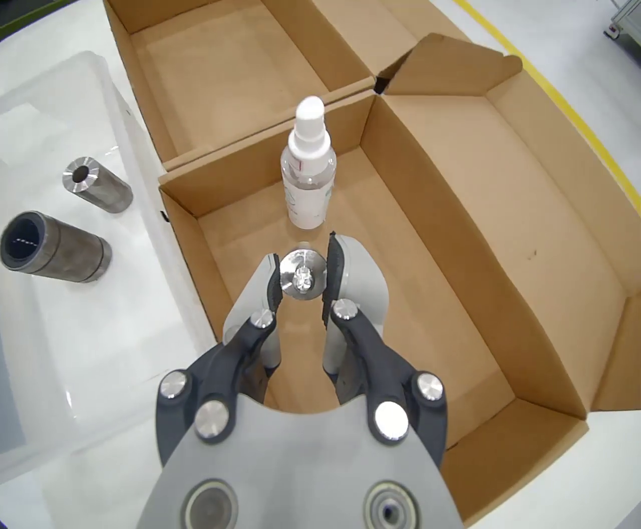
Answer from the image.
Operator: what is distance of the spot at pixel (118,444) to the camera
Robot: The spot at pixel (118,444) appears at a camera distance of 8.0 in.
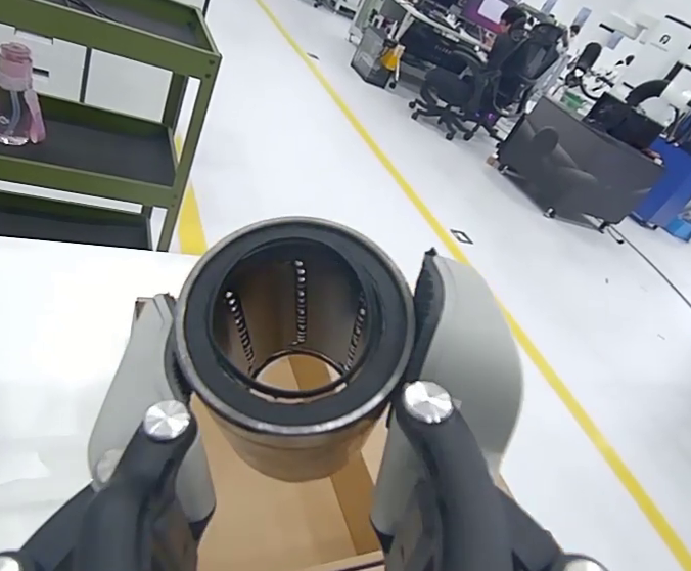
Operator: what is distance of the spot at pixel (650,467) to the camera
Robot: The spot at pixel (650,467) appears at a camera distance of 68.1 in.
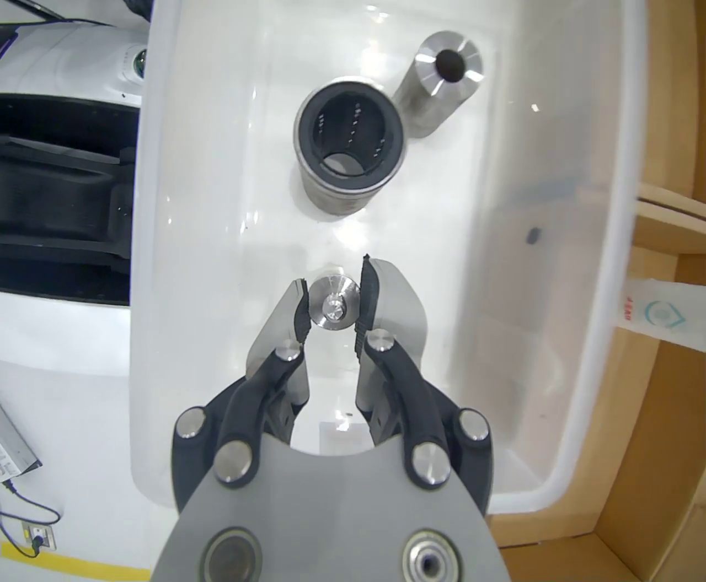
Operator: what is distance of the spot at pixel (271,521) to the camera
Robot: The spot at pixel (271,521) appears at a camera distance of 1.9 in.
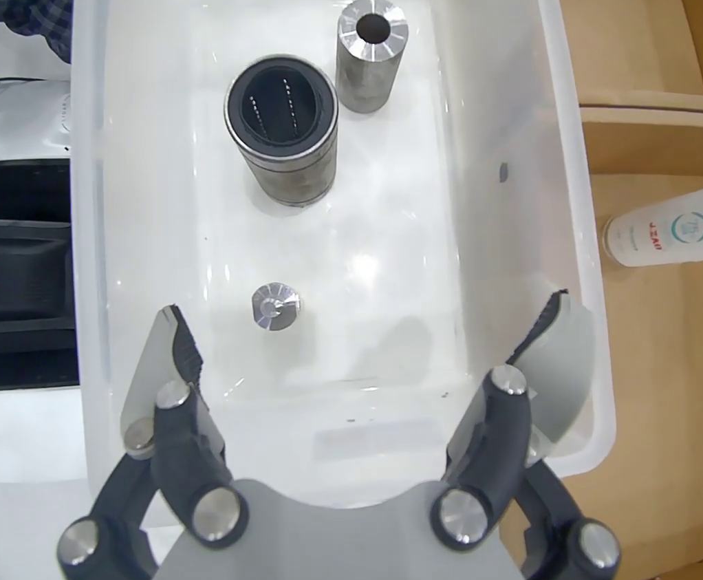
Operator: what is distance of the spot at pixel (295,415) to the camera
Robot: The spot at pixel (295,415) appears at a camera distance of 8.3 in.
